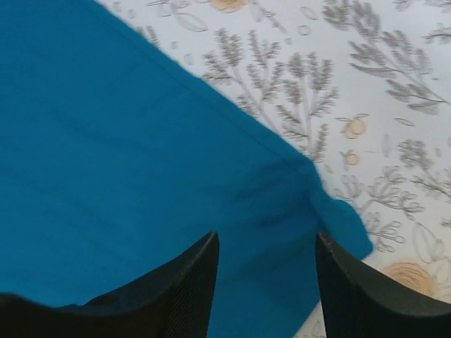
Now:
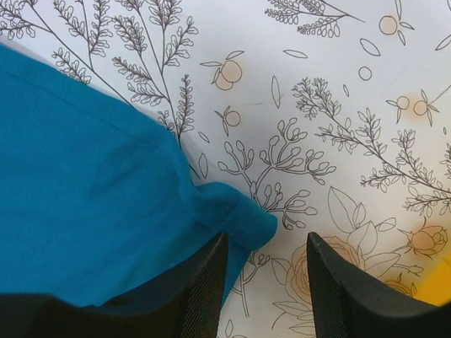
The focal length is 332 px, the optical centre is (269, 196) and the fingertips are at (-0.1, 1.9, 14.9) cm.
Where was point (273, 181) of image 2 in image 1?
[373, 210]
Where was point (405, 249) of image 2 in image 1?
out of view
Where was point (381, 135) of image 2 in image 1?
out of view
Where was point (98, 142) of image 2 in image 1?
[253, 158]
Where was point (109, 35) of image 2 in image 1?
[277, 90]
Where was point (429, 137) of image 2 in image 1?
out of view
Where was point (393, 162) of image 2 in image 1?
out of view
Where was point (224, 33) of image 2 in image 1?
[356, 100]
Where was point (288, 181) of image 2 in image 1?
[385, 212]
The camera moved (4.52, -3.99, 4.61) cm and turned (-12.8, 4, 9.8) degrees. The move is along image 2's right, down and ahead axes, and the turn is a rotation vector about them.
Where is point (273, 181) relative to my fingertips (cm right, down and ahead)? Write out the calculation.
Same point in image 1: (373, 210)
Lens distortion: small
Corrected for the turn = (373, 210) rotated by (12.8, -4, -9.8) degrees = (344, 120)
Shift in x = 344 - 273 = 71 px
Pixels from centre = 344 - 269 = 75 px
Depth = (focal length * move right - pixels from centre * move ahead) / shift = (332 * 4.52 - 75 * 4.61) / 71 = (1500.64 - 345.75) / 71 = 1154.89 / 71 = 16.3 cm
Right of the camera = (x - centre x) * depth / focal length = (273 - 269) * 16.3 / 332 = 0.2 cm
Down from the camera = (y - centre y) * depth / focal length = (181 - 196) * 16.3 / 332 = -0.7 cm
From the fingertips = (right, down, depth) - fingertips = (0.2, -0.7, 16.3) - (-0.1, 1.9, 14.9) = (0.3, -2.6, 1.4) cm
Would closing now pinch that exact spot? no
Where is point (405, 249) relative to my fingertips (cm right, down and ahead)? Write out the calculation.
Same point in image 1: out of view, so can't triangulate
Estimated depth: about 17.1 cm
Right of the camera = (x - centre x) * depth / focal length = (405 - 269) * 17.1 / 332 = 7.0 cm
Down from the camera = (y - centre y) * depth / focal length = (249 - 196) * 17.1 / 332 = 2.7 cm
From the fingertips = (right, down, depth) - fingertips = (7.0, 2.7, 17.1) - (-0.1, 1.9, 14.9) = (7.1, 0.8, 2.2) cm
Would closing now pinch that exact spot? no
